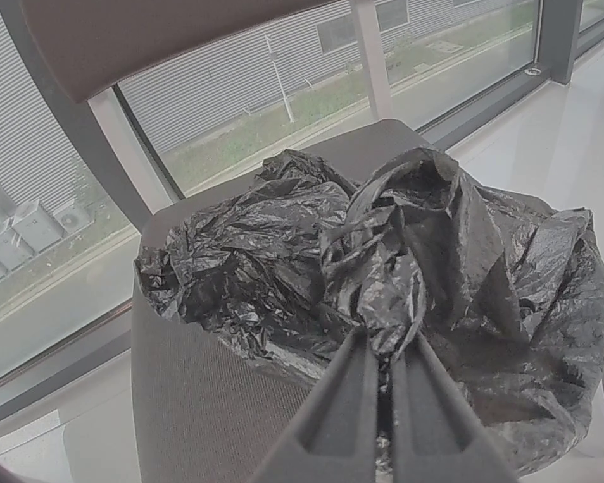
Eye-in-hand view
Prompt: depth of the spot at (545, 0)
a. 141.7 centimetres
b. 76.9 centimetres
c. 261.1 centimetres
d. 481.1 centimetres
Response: b

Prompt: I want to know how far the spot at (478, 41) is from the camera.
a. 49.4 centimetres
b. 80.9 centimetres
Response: b

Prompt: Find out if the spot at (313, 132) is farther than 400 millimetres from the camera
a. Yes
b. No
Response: a

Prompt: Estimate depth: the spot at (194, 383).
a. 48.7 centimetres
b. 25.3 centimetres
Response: b

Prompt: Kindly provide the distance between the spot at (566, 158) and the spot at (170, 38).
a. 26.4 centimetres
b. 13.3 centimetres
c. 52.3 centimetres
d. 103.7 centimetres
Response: d

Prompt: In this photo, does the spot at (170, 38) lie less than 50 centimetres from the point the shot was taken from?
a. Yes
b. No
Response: a

